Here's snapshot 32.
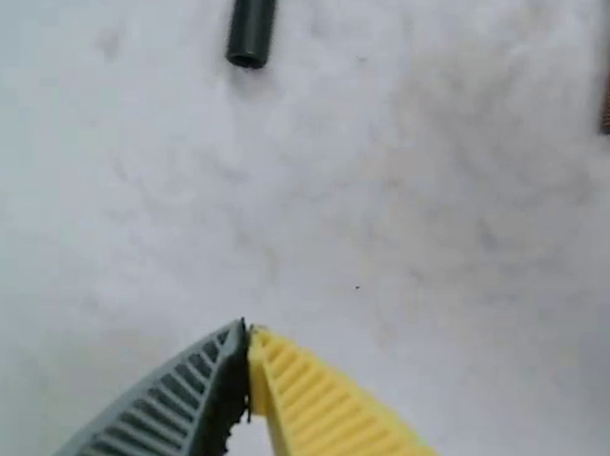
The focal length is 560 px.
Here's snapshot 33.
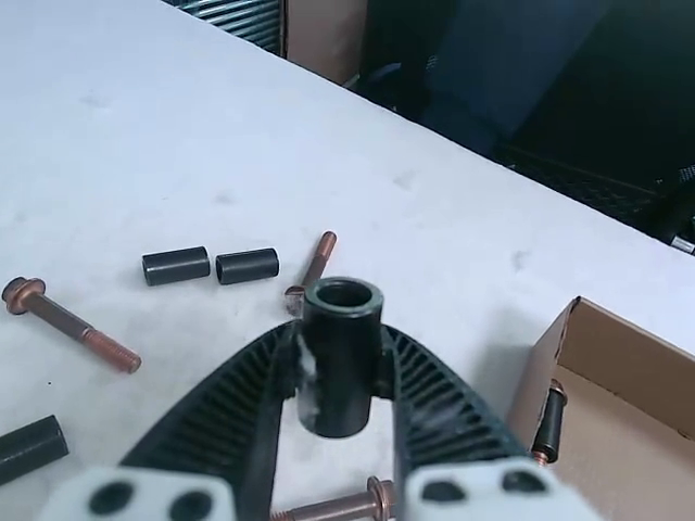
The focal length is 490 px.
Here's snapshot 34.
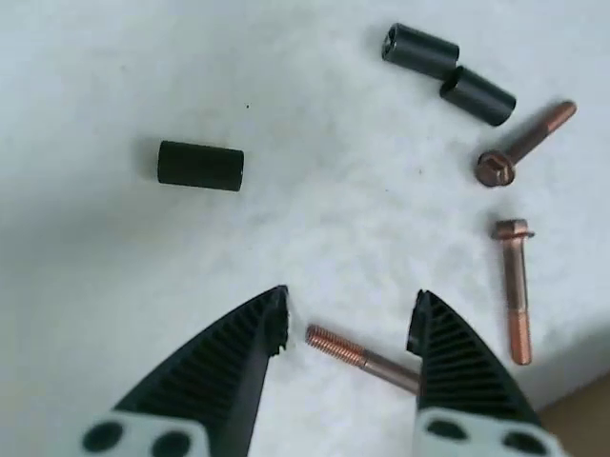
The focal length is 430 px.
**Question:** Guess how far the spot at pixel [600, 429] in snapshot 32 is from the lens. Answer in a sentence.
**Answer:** The spot at pixel [600, 429] in snapshot 32 is at a depth of 19.6 cm.

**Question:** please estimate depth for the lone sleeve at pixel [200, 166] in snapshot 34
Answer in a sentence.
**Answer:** The distance between the lens and the lone sleeve at pixel [200, 166] in snapshot 34 is 17.1 cm.

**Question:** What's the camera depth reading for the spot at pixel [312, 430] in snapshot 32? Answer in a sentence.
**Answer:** The z-distance from the camera to the spot at pixel [312, 430] in snapshot 32 is 9.3 cm.

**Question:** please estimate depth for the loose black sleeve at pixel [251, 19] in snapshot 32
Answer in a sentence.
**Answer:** From where the picture was taken, the loose black sleeve at pixel [251, 19] in snapshot 32 is about 22.3 cm away.

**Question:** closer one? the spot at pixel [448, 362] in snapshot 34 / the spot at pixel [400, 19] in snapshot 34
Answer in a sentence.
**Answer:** Between the spot at pixel [448, 362] in snapshot 34 and the spot at pixel [400, 19] in snapshot 34, the lens is nearest to the spot at pixel [448, 362] in snapshot 34.

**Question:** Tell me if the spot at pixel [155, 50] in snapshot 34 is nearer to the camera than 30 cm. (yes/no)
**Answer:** yes

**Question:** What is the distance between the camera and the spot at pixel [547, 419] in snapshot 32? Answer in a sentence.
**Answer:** Relative to the camera, the spot at pixel [547, 419] in snapshot 32 sits at a depth of 20.0 cm.

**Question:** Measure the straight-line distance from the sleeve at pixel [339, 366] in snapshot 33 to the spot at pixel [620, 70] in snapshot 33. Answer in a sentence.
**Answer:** The direct distance between the sleeve at pixel [339, 366] in snapshot 33 and the spot at pixel [620, 70] in snapshot 33 works out to 50.3 cm.

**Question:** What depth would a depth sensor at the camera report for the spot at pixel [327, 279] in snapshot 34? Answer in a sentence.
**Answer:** The z-distance from the camera to the spot at pixel [327, 279] in snapshot 34 is 19.7 cm.

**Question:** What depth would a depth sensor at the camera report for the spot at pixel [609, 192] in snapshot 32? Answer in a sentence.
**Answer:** From where the picture was taken, the spot at pixel [609, 192] in snapshot 32 is about 20.3 cm away.

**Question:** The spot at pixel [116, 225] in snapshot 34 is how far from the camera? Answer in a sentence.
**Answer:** The range from the camera to the spot at pixel [116, 225] in snapshot 34 is 17.3 cm.

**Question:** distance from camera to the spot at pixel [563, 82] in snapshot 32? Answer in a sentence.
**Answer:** In camera coordinates, the spot at pixel [563, 82] in snapshot 32 has a depth of 21.0 cm.

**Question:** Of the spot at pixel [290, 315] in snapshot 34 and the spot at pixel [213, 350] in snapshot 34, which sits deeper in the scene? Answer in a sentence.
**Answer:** For the spot at pixel [290, 315] in snapshot 34 versus the spot at pixel [213, 350] in snapshot 34, the deeper object is the spot at pixel [290, 315] in snapshot 34.

